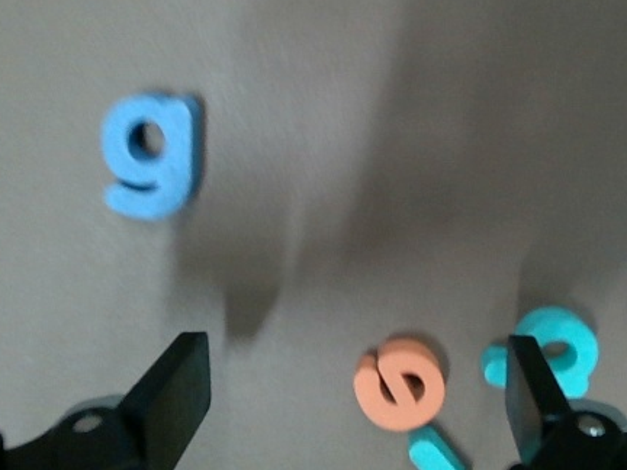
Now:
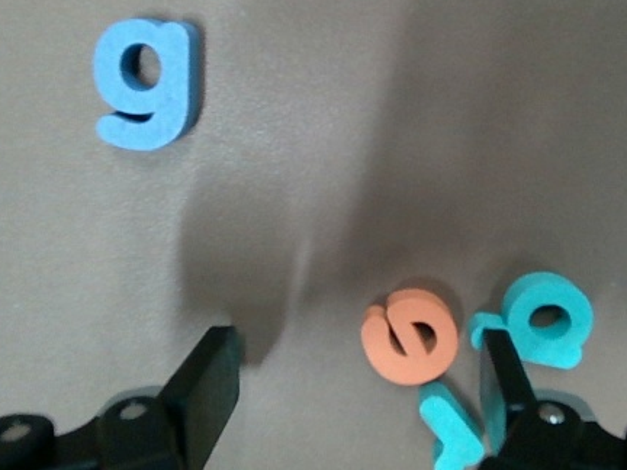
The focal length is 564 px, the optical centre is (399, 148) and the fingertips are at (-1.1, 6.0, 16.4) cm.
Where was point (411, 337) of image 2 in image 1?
[401, 387]
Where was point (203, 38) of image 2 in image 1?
[205, 110]
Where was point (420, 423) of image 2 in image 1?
[410, 465]
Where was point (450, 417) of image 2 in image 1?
[438, 459]
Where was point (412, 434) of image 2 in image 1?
out of view
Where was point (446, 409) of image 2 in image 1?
[434, 453]
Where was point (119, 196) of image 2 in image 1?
[127, 258]
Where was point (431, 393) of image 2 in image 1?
[420, 438]
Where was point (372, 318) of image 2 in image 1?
[364, 369]
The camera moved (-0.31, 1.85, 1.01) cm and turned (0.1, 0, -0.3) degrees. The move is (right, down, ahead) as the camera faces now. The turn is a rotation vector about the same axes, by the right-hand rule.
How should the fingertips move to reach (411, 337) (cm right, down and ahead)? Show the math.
Same point in image 1: (401, 387)
Lens distortion: small
With the camera's turn undone = (401, 387) rotated by (-0.1, 0, 0.3) degrees = (400, 388)
Shift in y = 388 - 337 = 51 px
Pixels from centre = 388 - 148 = 240 px
Depth = (focal length * move down - pixels from centre * move ahead) / shift = (564 * 1.85 - 240 * 1.01) / 51 = (1043.4 - 242.4) / 51 = 801 / 51 = 15.7 cm
Right of the camera = (x - centre x) * depth / focal length = (411 - 399) * 15.7 / 564 = 0.3 cm
Down from the camera = (y - centre y) * depth / focal length = (337 - 148) * 15.7 / 564 = 5.3 cm
From the fingertips = (right, down, depth) - fingertips = (0.3, 5.3, 15.7) - (-1.1, 6.0, 16.4) = (1.4, -0.7, -0.7) cm
If I closed now, would that point be between the fingertips? yes
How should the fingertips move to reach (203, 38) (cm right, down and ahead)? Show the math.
Same point in image 1: (205, 110)
Lens distortion: small
With the camera's turn undone = (205, 110) rotated by (-0.1, 0, 0.3) degrees = (205, 110)
Shift in y = 110 - 38 = 72 px
Pixels from centre = 110 - 148 = -38 px
Depth = (focal length * move down - pixels from centre * move ahead) / shift = (564 * 1.85 - (-38) * 1.01) / 72 = (1043.4 - (-38.38)) / 72 = 1081.78 / 72 = 15.0 cm
Right of the camera = (x - centre x) * depth / focal length = (203 - 399) * 15.0 / 564 = -5.2 cm
Down from the camera = (y - centre y) * depth / focal length = (38 - 148) * 15.0 / 564 = -2.9 cm
From the fingertips = (right, down, depth) - fingertips = (-5.2, -2.9, 15.0) - (-1.1, 6.0, 16.4) = (-4.1, -8.9, -1.4) cm
If I closed now, would that point be between the fingertips? no
